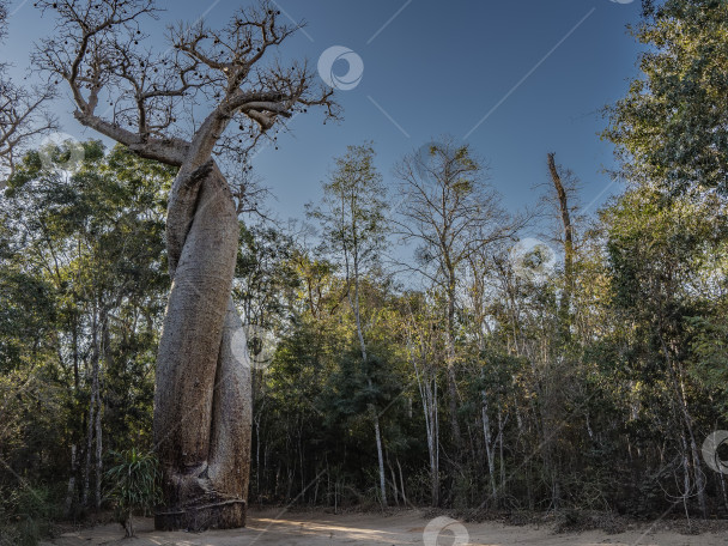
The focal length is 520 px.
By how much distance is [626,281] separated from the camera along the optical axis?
7.13 metres

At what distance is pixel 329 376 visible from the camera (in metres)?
10.8

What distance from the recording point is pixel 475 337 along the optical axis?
1006 centimetres

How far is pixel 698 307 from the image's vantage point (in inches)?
270

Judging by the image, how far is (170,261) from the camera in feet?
27.1

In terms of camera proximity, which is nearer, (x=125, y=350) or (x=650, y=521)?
(x=650, y=521)

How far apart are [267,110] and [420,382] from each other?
576cm

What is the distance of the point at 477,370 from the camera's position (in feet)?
30.1

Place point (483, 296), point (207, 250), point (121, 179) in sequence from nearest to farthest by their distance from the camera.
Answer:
point (207, 250) → point (483, 296) → point (121, 179)

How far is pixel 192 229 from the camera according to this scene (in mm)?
7896

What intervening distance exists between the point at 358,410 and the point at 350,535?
378 cm

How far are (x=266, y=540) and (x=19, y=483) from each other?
5363 mm

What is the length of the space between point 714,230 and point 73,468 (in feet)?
35.5

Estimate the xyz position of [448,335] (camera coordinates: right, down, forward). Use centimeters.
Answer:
(152, 115, 963)

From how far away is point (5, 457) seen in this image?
785cm

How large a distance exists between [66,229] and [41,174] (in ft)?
4.37

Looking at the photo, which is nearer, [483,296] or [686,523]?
[686,523]

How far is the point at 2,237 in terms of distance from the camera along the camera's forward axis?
8787 millimetres

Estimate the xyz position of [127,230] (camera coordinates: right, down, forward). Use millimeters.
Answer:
(-5197, -933, 10934)

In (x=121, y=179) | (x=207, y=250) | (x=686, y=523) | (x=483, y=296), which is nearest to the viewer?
(x=686, y=523)

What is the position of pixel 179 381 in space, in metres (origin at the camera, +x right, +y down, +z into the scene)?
(-2.47, 1.44, 6.69)

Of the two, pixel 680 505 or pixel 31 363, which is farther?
pixel 31 363

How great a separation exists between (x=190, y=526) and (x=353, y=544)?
2058 mm
